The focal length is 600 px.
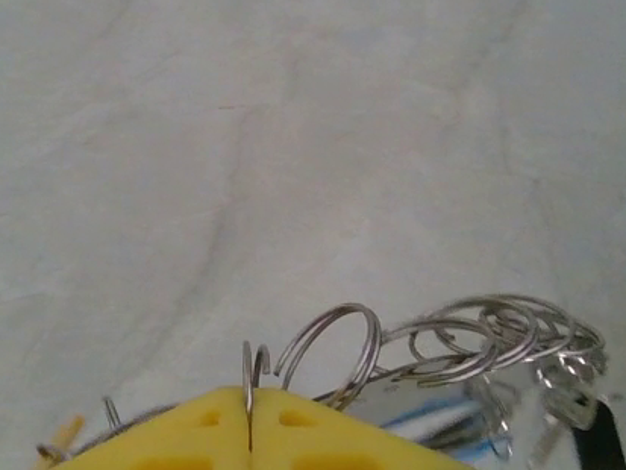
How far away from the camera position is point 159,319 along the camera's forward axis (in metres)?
0.310

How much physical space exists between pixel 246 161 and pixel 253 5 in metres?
0.136

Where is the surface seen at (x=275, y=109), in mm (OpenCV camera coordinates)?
(-25, -81, 383)

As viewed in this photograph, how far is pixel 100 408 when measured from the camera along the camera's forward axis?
28.7cm

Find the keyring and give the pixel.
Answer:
[334, 347]

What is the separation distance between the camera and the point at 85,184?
0.337m

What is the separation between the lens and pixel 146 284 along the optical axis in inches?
12.50

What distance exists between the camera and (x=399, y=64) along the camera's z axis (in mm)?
416

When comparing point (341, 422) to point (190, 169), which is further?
point (190, 169)

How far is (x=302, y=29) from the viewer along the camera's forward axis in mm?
418

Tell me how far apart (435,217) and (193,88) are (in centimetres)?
17.4

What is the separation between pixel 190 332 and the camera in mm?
310

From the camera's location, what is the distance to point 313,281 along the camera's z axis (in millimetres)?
335

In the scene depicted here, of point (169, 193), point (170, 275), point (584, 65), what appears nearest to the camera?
point (170, 275)

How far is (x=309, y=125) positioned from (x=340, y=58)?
0.064 metres

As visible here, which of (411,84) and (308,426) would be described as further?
(411,84)

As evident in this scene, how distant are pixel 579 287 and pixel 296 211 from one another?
16.7 cm

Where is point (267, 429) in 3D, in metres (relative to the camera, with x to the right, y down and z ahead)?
(-0.006, 0.025, 0.077)
